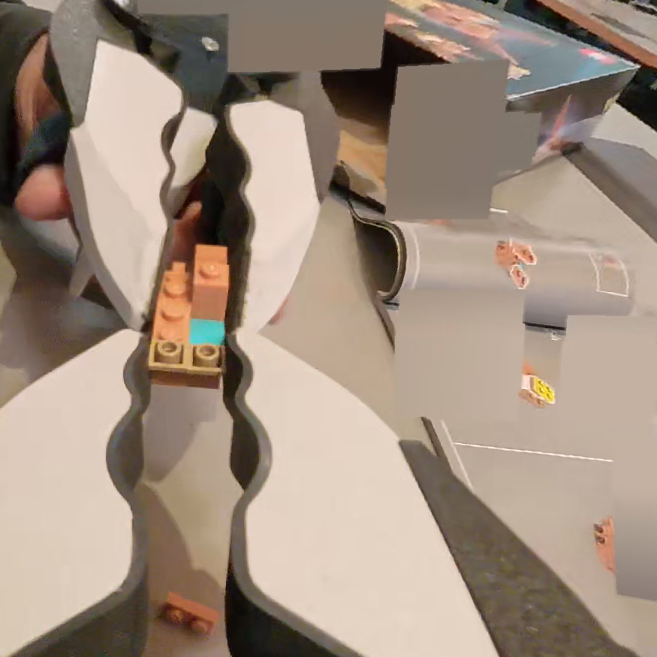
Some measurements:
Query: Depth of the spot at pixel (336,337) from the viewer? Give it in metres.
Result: It's about 0.31 metres away.
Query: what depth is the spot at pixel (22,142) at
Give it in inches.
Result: 10 inches from the camera.
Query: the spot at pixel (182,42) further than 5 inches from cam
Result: Yes.
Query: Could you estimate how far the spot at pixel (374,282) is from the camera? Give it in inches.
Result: Maybe 14 inches.
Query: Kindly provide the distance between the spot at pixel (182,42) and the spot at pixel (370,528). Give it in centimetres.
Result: Best guess: 17 centimetres.
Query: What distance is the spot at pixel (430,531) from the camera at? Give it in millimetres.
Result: Estimated at 83 millimetres.
